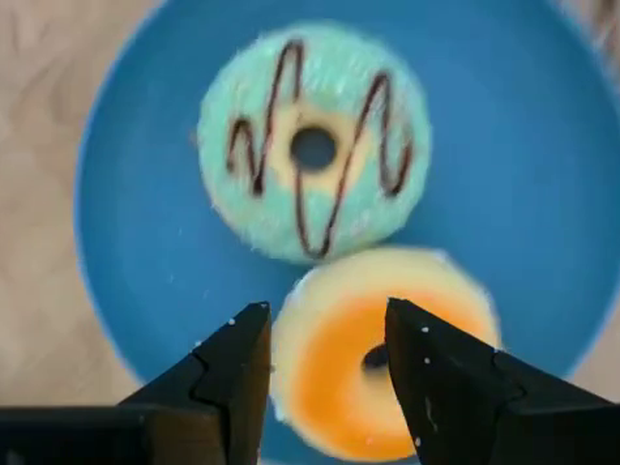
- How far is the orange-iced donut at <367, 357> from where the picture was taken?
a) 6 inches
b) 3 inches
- a
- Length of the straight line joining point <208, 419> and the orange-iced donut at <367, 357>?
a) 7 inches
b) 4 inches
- b
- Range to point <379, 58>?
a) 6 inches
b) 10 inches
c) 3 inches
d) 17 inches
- a
